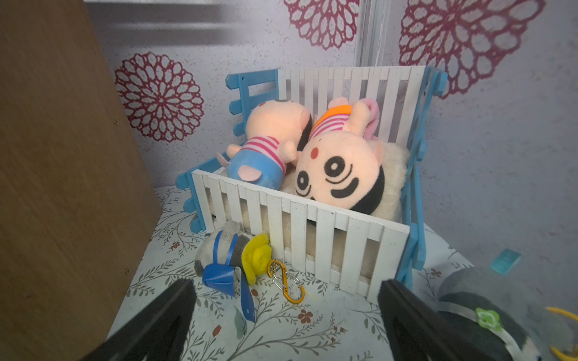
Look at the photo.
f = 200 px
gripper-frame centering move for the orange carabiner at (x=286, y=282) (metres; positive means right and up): -0.001, -0.127
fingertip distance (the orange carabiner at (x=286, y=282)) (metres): 0.165
